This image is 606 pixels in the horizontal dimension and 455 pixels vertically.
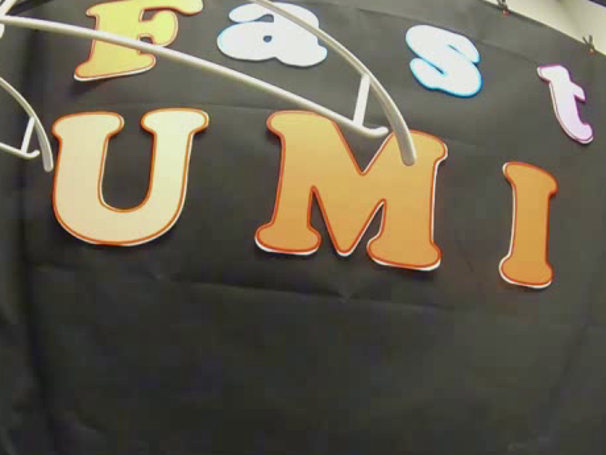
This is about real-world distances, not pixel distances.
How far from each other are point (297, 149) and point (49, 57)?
0.611 metres

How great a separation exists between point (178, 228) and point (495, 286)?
615 mm

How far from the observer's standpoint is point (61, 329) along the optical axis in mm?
703

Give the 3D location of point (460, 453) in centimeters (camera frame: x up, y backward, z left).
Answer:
(-49.3, -71.3, -35.3)

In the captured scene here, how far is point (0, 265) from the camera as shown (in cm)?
68.4

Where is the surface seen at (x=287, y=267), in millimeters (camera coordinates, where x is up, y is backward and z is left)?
(-78, -737, 26)

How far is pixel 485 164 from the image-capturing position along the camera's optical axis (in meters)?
0.806

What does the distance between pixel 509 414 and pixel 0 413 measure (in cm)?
106.7

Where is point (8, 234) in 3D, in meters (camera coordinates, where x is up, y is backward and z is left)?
(0.016, -0.713, 0.592)

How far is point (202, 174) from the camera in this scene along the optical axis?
2.440ft

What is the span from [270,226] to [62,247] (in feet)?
1.330

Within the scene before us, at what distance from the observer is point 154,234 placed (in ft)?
2.345

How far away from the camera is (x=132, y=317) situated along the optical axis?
28.12 inches

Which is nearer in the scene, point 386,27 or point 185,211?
point 185,211

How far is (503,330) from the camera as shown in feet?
2.460

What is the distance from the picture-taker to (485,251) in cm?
77.9

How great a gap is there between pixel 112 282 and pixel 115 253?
63mm

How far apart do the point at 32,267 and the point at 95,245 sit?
0.164 m

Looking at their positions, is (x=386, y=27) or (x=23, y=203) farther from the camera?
(x=386, y=27)

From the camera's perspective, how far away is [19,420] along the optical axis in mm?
650
